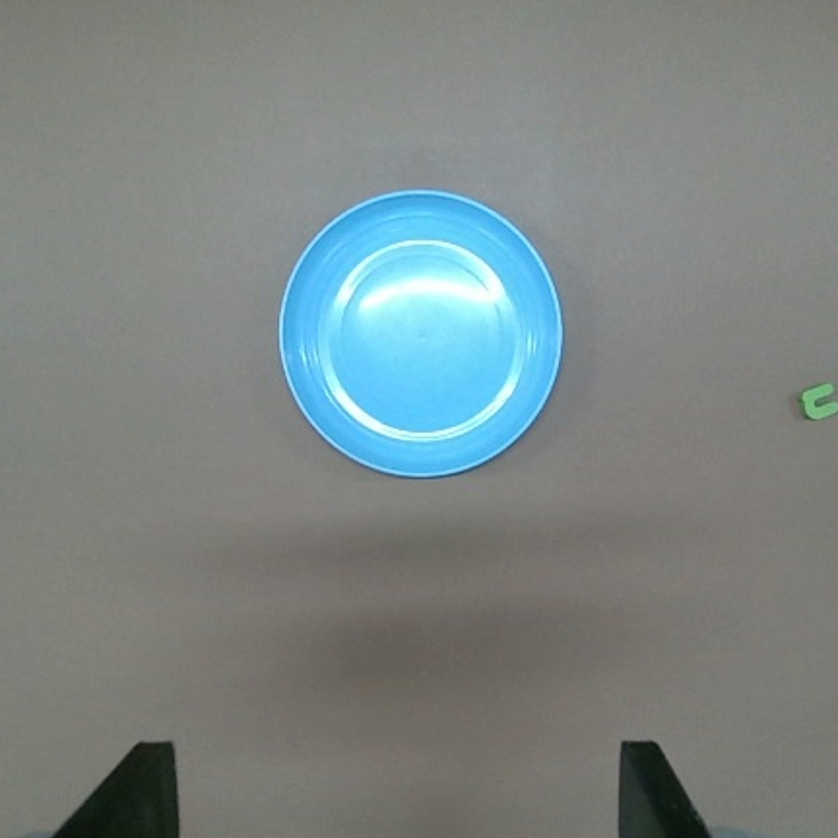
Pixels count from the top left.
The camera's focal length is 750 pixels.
Does the blue plate seen at (423, 321) surpass 40 cm in width? Return a boolean.
Answer:
False
distance camera the blue plate seen at (423, 321)
Answer:
Roughly 54.3 cm from the viewpoint.
